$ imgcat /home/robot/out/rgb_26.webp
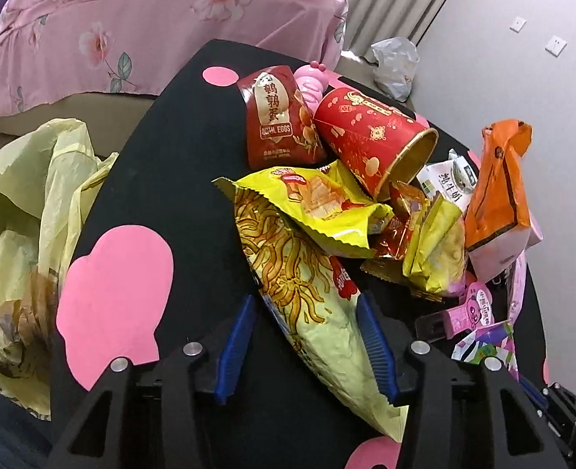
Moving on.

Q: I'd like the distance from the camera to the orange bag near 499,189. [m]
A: Looking through the camera, the orange bag near 499,189 is about 0.142 meters away.
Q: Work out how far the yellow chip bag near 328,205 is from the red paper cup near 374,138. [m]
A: The distance from the yellow chip bag near 328,205 to the red paper cup near 374,138 is 0.071 meters.
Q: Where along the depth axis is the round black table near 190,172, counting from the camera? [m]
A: The round black table near 190,172 sits 0.155 meters from the camera.
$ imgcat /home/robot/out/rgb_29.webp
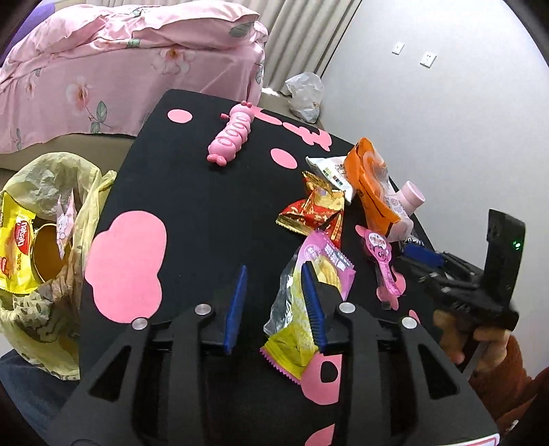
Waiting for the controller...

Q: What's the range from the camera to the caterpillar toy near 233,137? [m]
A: The z-distance from the camera to the caterpillar toy near 233,137 is 0.234 meters.
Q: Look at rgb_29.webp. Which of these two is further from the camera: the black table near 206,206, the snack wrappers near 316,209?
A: Between the black table near 206,206 and the snack wrappers near 316,209, the object deeper in the scene is the snack wrappers.
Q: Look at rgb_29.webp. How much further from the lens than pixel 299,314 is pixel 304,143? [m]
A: Pixel 304,143 is farther from the camera than pixel 299,314 by 0.236 meters.
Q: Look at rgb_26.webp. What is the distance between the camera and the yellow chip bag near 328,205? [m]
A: Relative to the camera, the yellow chip bag near 328,205 sits at a depth of 0.119 meters.
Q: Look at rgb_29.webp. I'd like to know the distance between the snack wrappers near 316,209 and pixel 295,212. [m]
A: The segment joining the snack wrappers near 316,209 and pixel 295,212 has a length of 0.022 meters.
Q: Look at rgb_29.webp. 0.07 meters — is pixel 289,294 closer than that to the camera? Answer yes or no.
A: no
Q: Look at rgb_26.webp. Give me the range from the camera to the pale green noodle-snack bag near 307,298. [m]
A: The distance between the lens and the pale green noodle-snack bag near 307,298 is 0.107 meters.
